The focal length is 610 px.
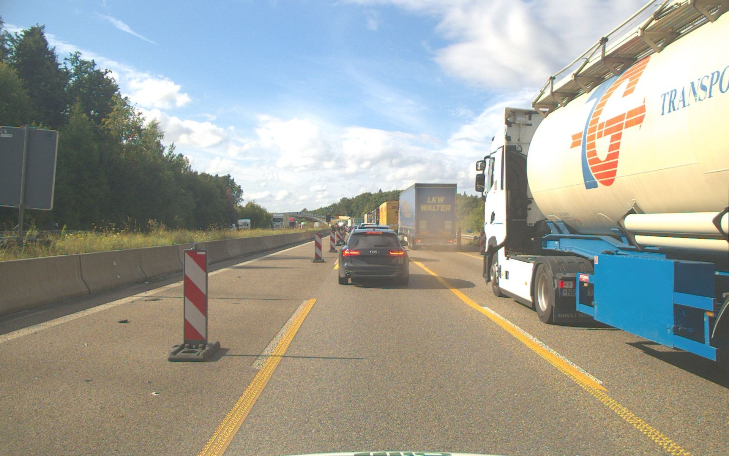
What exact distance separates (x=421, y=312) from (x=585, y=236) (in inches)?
122

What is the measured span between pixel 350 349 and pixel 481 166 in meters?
7.90

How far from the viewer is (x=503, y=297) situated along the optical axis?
13449 millimetres

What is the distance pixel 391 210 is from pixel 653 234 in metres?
58.1

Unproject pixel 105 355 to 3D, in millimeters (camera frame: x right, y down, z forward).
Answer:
(-3070, 1448, 7112)

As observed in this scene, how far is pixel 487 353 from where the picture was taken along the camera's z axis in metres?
7.45

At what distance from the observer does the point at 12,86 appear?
1852 inches

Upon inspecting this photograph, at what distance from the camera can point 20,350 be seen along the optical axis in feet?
24.0

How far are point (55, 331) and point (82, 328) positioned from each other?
1.50 feet

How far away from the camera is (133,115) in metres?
72.5

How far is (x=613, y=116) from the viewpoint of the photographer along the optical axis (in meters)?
7.38

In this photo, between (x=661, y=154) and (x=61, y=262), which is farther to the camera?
(x=61, y=262)

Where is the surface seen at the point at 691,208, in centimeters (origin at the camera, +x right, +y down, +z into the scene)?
(326, -16, 623)

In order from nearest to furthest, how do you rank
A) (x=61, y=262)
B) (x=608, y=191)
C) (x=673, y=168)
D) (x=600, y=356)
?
(x=673, y=168) → (x=600, y=356) → (x=608, y=191) → (x=61, y=262)

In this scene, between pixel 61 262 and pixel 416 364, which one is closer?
pixel 416 364

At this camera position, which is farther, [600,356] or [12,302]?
[12,302]

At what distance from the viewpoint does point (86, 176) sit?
61.4 metres

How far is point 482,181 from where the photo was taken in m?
14.5

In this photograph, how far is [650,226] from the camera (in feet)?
22.0

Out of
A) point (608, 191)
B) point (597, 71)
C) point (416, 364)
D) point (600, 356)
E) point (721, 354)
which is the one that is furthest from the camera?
point (597, 71)

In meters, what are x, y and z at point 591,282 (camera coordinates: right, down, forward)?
(2.98, 0.75, 8.26)

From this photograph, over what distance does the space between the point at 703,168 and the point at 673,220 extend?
0.71 m

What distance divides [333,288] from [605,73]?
8311mm
